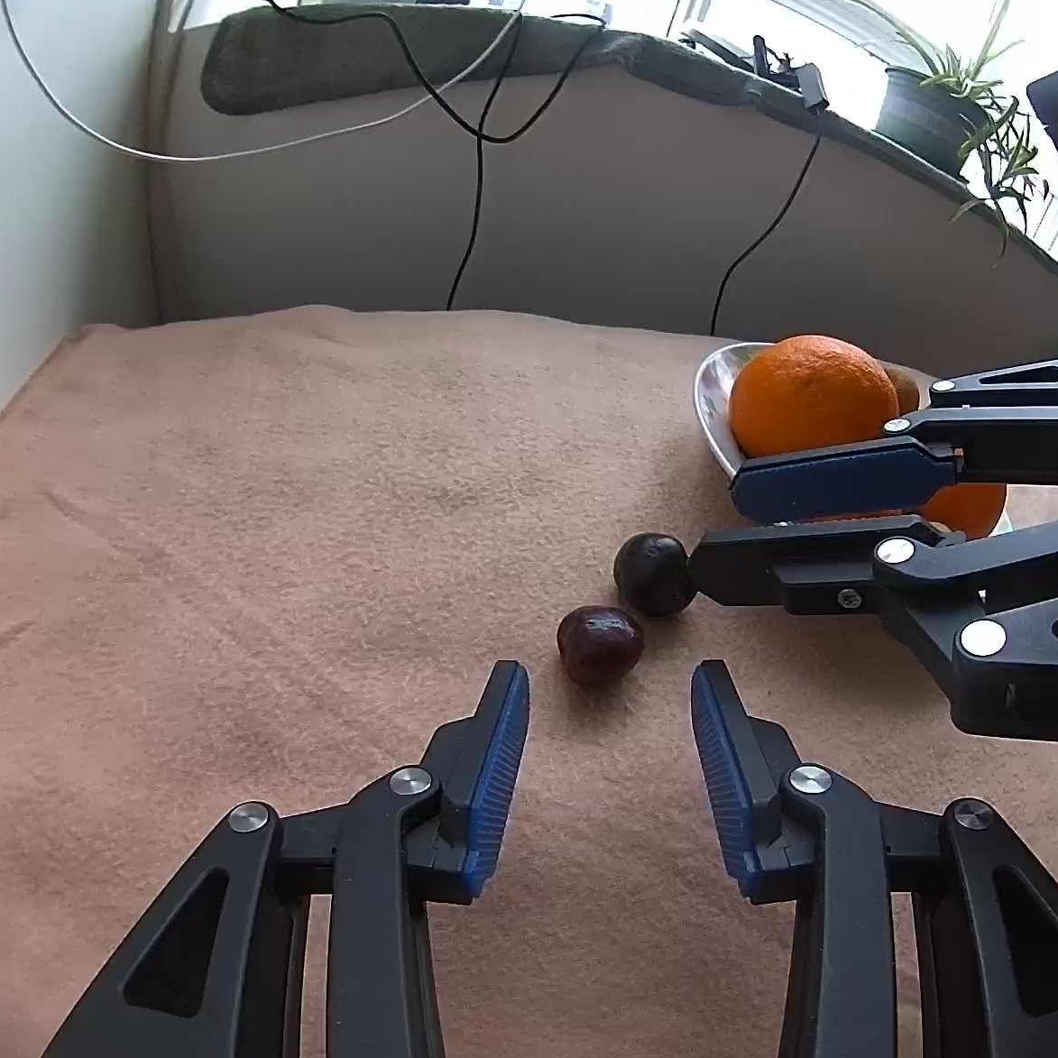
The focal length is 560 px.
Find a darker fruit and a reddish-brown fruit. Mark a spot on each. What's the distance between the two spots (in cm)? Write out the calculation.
Darker fruit: pixel (655, 572), depth ≈ 17.0 cm
Reddish-brown fruit: pixel (599, 643), depth ≈ 15.0 cm
Offset across the image ≈ 2.5 cm
Depth offset = 17.0 − 15.0 = 2.0 cm
Straight-line distance = √(offset across the image² + depth offset²) = √(2.5² + 2.0²) = 3.2 cm
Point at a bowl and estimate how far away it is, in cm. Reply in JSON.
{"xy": [710, 386], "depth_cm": 23.8}
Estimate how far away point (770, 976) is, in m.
0.103
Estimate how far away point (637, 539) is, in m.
0.174
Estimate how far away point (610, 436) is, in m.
0.240
